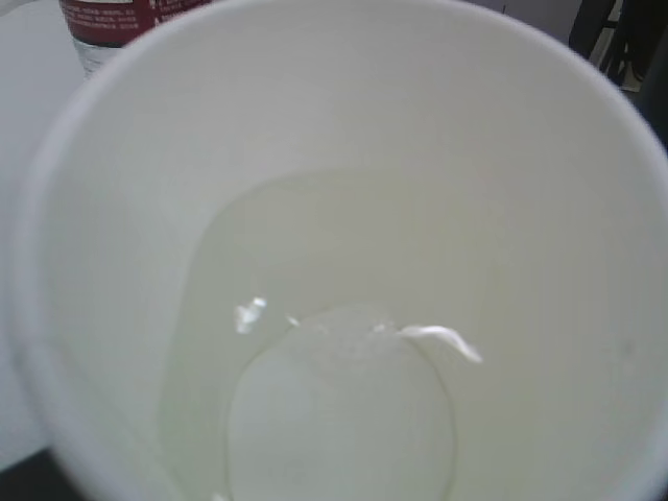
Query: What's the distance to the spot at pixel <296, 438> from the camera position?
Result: 21.3 centimetres
